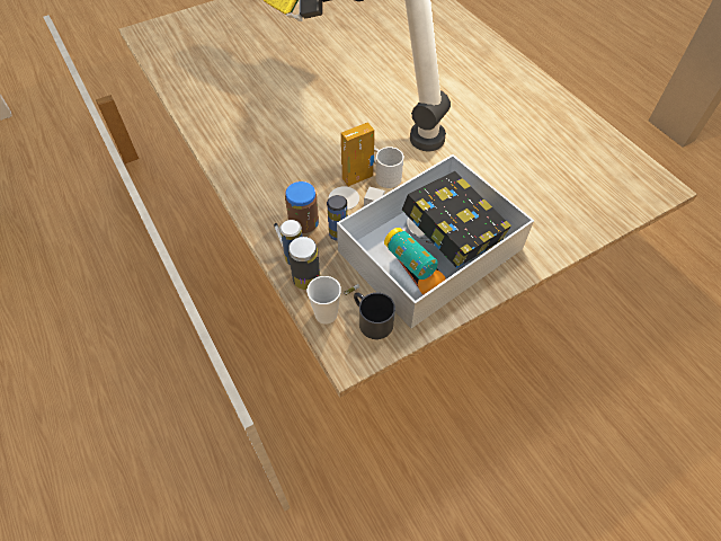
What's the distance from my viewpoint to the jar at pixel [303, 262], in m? approximately 1.36 m
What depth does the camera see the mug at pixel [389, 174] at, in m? approximately 1.62 m
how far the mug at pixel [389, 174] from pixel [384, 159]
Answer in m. approximately 0.08 m
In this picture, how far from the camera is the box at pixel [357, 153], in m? approximately 1.58 m
